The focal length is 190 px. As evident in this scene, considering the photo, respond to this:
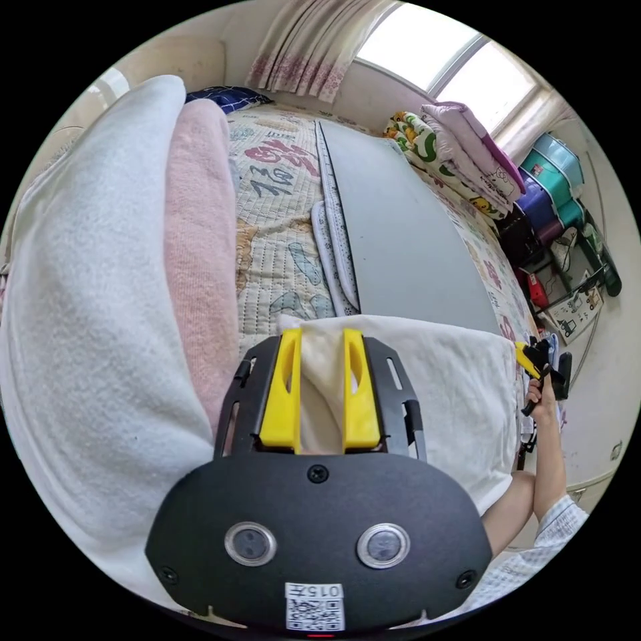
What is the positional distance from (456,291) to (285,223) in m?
0.36

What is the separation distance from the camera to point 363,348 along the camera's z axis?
102 mm

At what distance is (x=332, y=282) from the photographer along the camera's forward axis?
0.25 meters

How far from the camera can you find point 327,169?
36.4 centimetres

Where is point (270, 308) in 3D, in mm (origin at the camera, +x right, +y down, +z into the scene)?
(-60, -20, 212)

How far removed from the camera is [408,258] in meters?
0.31

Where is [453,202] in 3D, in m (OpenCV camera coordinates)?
(0.725, -0.680, 0.747)

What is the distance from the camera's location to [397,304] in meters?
0.25

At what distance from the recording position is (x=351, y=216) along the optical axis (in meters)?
0.29

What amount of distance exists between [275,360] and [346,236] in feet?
0.82

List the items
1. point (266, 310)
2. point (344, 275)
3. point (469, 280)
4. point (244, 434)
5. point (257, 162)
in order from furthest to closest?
point (469, 280) > point (257, 162) > point (344, 275) > point (266, 310) > point (244, 434)

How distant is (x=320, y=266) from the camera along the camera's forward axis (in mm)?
260

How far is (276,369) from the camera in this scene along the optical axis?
0.288ft

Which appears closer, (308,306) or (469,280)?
(308,306)

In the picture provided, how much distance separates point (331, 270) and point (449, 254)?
13.82 inches

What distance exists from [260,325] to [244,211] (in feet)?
0.64

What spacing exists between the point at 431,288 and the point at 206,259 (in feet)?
1.10

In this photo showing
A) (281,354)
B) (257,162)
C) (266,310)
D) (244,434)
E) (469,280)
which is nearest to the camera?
(244,434)

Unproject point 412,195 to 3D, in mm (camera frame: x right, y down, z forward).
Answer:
(290, -418, 473)

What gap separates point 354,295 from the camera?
238 millimetres

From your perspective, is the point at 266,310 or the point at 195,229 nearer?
the point at 195,229

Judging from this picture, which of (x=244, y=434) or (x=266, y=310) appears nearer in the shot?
(x=244, y=434)

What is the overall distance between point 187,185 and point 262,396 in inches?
4.88
